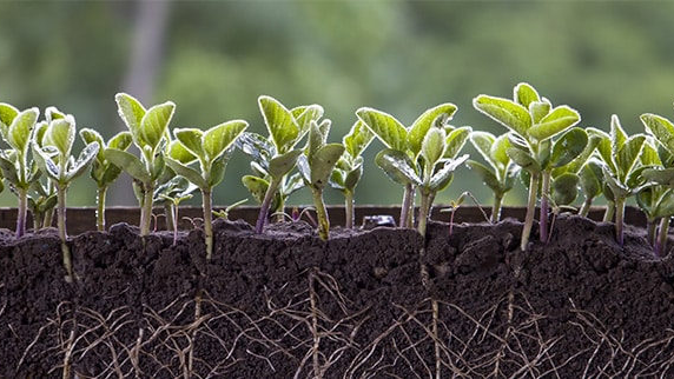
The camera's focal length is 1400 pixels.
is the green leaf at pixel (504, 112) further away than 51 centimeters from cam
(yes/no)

Yes

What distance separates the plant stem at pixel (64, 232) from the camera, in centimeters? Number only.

86.6

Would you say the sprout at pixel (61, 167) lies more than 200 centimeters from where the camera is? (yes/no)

No

